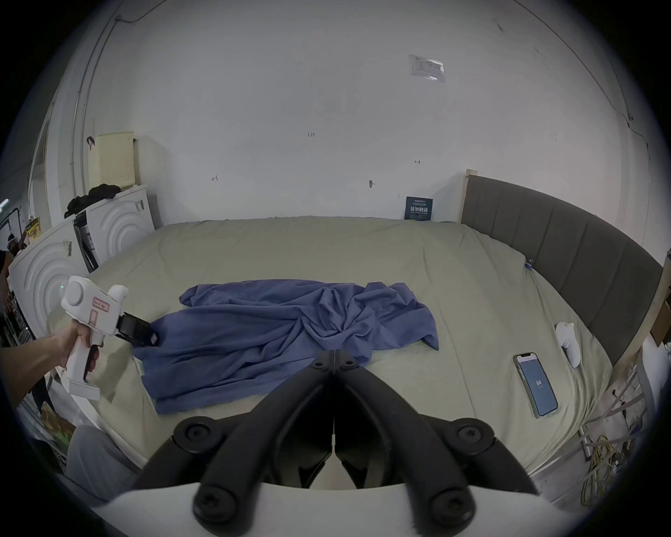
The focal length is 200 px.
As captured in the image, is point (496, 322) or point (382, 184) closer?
point (496, 322)

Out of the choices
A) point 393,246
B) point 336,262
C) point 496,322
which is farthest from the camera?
point 393,246

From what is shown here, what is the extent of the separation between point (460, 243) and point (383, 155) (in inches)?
25.36

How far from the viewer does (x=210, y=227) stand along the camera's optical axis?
3.014 ft

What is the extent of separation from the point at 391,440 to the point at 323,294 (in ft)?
1.120

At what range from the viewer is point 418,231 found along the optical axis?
824mm

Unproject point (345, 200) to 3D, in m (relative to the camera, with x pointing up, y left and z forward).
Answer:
(0.399, -0.056, 1.110)

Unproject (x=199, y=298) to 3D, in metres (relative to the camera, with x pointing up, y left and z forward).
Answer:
(-0.065, 0.304, 0.375)

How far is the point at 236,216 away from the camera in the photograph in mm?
1160

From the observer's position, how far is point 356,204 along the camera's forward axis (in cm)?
111.9

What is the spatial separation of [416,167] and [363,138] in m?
0.347

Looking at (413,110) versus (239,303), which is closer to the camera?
(239,303)

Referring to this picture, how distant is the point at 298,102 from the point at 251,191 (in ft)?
1.962

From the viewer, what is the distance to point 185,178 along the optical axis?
1.024 m

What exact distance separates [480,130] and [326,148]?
99.5 centimetres

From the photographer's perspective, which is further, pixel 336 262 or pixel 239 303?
pixel 336 262

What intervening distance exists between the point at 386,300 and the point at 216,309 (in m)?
0.334

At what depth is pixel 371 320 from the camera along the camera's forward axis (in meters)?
0.344

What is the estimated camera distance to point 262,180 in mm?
1055

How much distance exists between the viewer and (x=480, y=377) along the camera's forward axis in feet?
0.799

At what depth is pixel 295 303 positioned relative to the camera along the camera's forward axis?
378mm

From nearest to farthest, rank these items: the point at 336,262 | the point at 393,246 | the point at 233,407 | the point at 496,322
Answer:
1. the point at 233,407
2. the point at 496,322
3. the point at 336,262
4. the point at 393,246

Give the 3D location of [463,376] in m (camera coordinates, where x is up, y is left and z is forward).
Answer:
(-0.178, -0.210, 0.252)
